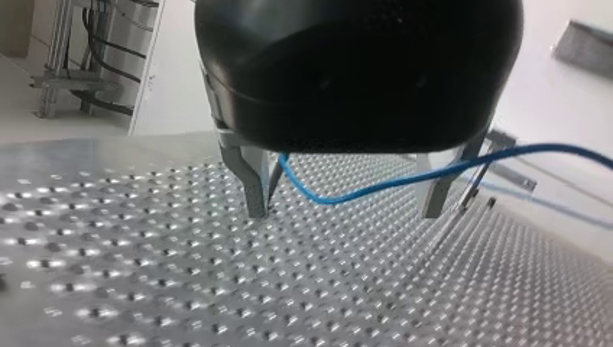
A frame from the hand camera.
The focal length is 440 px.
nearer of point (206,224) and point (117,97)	Point (206,224).
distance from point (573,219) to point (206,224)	1027 millimetres.
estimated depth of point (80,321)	194 millimetres.
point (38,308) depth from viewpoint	191 millimetres.
